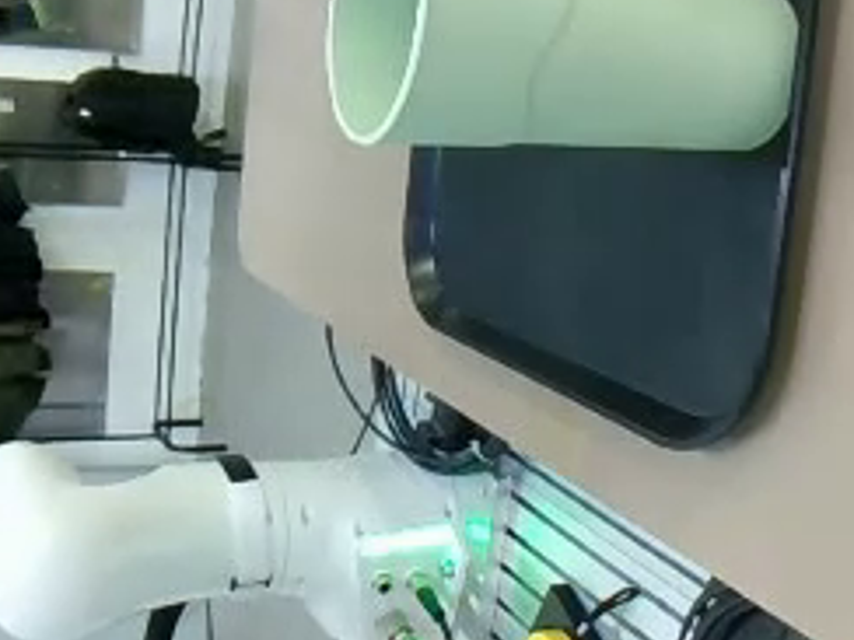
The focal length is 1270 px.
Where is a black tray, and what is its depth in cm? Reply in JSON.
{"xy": [621, 274], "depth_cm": 56.5}
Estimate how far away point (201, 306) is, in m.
4.469
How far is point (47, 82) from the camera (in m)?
4.045
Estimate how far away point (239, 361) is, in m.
4.254
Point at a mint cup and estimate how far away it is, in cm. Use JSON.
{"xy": [488, 29], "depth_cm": 38.2}
